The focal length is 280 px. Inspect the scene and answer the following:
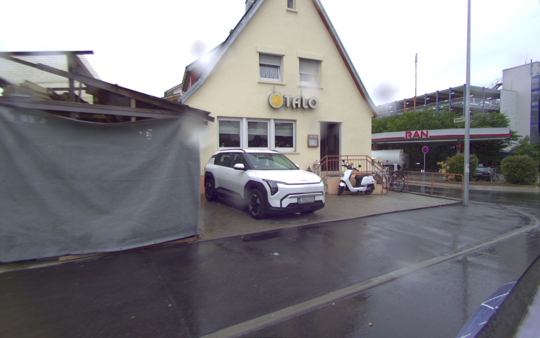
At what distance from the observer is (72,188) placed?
147 inches

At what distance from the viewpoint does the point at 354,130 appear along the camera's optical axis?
1270 centimetres

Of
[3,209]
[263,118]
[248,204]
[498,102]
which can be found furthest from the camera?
[498,102]

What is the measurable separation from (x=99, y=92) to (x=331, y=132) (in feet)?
35.2

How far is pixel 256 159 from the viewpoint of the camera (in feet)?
30.5

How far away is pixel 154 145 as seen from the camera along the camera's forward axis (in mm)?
4240

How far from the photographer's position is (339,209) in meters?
7.49

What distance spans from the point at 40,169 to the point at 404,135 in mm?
37963

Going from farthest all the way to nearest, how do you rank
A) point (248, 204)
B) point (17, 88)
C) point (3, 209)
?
1. point (248, 204)
2. point (17, 88)
3. point (3, 209)

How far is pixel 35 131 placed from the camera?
3.52 meters

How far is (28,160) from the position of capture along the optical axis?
11.5 ft

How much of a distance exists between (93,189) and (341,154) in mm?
8926

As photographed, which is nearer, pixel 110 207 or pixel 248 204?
pixel 110 207

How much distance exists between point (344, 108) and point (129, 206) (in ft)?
34.4

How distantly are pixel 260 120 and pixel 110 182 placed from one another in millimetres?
7835

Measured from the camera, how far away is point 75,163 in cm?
374

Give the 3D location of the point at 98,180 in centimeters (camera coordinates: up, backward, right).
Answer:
(-20, -387, -233)

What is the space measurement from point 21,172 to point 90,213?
3.00 feet

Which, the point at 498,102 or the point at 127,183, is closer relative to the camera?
the point at 127,183

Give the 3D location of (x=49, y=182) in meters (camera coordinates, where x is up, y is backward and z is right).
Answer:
(-0.22, -3.64, -2.83)

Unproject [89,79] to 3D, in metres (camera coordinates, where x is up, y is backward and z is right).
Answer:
(1.31, -4.42, -2.80)

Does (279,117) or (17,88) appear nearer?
(17,88)

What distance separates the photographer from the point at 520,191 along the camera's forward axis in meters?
22.0
